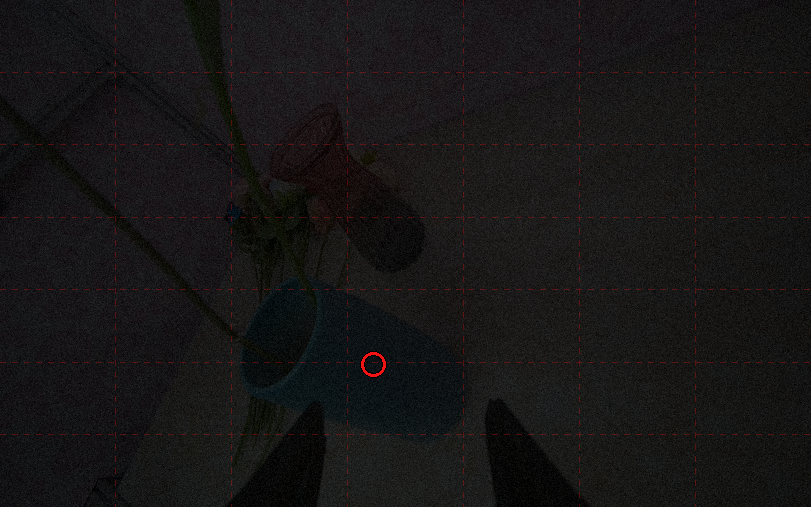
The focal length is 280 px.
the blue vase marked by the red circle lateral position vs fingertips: 18 millimetres to the left
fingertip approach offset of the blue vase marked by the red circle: 76 millimetres
